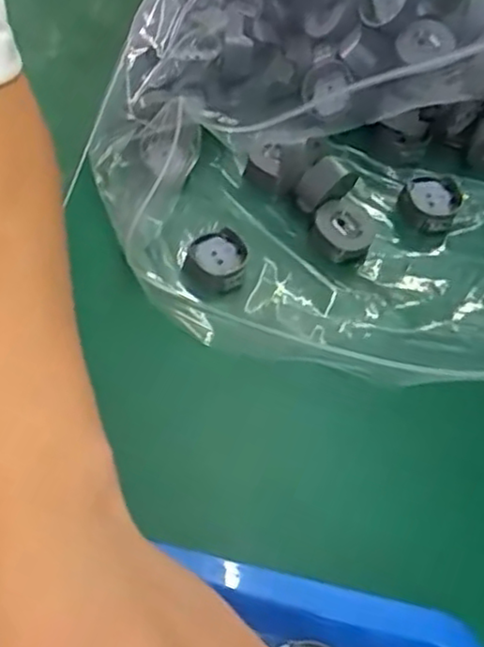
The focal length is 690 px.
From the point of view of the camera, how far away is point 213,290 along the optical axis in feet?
1.016

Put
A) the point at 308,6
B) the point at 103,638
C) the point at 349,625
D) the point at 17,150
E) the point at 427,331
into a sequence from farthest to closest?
the point at 308,6 → the point at 427,331 → the point at 17,150 → the point at 349,625 → the point at 103,638

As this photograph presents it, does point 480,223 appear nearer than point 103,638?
No

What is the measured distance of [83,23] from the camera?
1584mm

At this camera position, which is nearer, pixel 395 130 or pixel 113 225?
pixel 113 225

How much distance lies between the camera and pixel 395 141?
0.348 m

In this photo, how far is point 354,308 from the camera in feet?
1.028

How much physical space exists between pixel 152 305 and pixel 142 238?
0.120 feet

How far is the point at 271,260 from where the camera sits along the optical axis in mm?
318

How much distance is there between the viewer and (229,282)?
30.5cm

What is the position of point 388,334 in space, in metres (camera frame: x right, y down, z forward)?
(0.062, 0.005, 0.305)

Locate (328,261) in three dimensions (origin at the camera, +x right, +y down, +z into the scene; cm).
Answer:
(3.9, -2.9, 32.0)

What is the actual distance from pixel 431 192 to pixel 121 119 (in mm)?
152

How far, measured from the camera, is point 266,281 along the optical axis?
0.312 metres

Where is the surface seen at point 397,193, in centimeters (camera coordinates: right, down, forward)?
(7.7, -6.5, 35.4)

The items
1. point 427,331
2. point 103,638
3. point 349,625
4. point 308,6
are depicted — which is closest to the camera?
point 103,638

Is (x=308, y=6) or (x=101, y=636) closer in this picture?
(x=101, y=636)

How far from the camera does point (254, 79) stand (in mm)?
327

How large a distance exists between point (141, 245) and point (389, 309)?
11.5cm

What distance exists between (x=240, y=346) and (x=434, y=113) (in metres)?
0.151

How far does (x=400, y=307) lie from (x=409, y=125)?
0.303 ft

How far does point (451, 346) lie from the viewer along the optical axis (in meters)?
0.302
